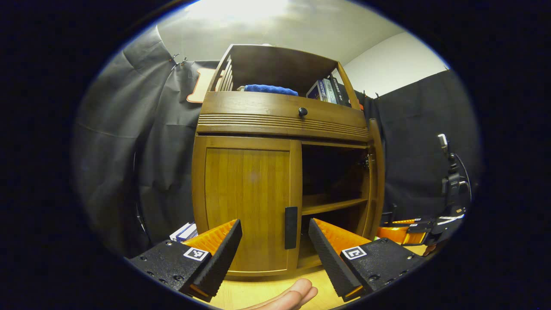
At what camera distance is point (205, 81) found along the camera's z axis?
2.142 feet

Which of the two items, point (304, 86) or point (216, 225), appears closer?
point (216, 225)

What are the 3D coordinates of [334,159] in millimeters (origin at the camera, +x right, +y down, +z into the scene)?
(292, 11, 632)

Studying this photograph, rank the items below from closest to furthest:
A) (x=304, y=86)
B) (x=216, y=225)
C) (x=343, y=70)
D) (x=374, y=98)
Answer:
(x=216, y=225), (x=343, y=70), (x=304, y=86), (x=374, y=98)

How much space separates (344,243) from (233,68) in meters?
0.84

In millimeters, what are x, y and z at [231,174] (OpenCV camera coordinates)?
(-99, 45, 302)

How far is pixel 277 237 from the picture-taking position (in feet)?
0.97

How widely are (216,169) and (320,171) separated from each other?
1.909 feet

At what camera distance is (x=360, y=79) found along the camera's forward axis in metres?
1.28

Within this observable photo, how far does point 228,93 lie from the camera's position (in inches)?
13.20

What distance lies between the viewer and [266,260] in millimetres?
280

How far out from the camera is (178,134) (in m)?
0.58

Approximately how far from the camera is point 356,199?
1.390ft

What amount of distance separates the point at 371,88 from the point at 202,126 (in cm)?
174.1

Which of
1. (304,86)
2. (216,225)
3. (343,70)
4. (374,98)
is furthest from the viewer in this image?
(374,98)

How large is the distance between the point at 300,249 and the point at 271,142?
0.56 metres

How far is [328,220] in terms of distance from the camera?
2.102ft

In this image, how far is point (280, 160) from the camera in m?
0.33

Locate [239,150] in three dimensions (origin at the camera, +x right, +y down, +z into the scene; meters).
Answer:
(-0.083, -0.019, 0.315)

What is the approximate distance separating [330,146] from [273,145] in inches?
7.23

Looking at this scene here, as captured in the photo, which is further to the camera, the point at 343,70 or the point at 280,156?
the point at 343,70

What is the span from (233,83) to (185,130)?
41.4cm
